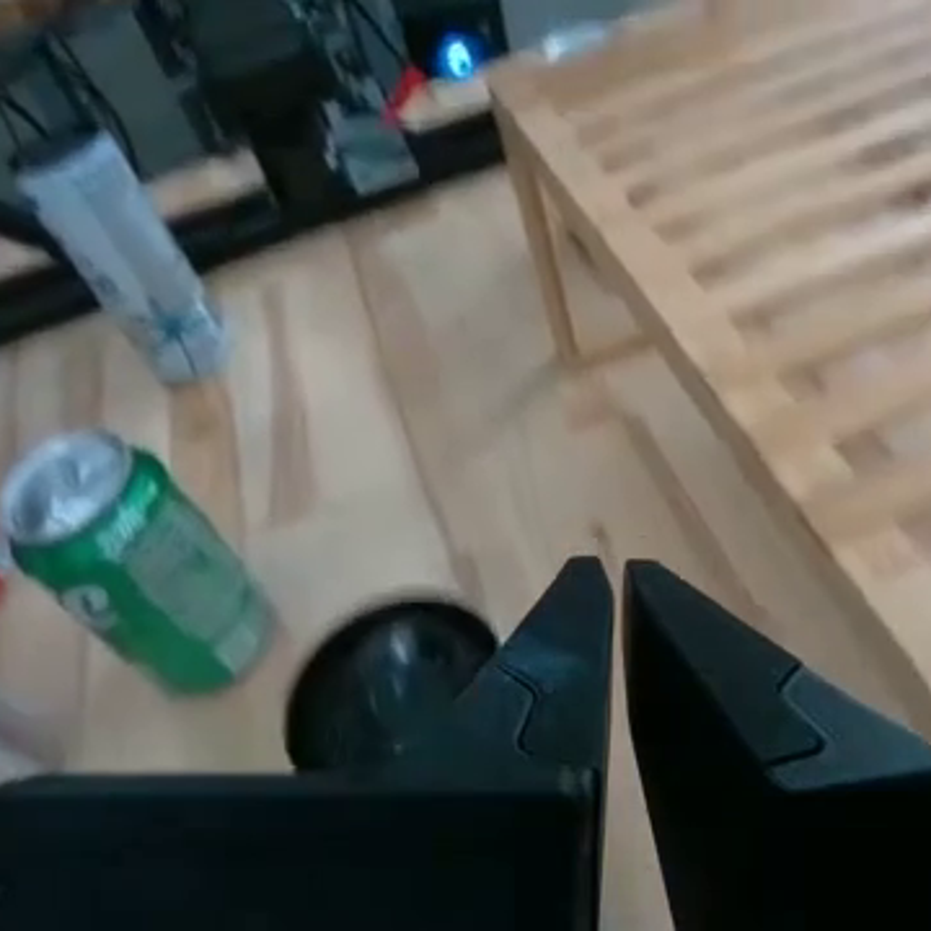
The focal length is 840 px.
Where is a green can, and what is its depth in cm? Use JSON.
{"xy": [117, 541], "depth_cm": 31.3}
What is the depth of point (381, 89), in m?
0.743
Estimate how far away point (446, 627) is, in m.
0.207
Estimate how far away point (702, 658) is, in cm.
7.5
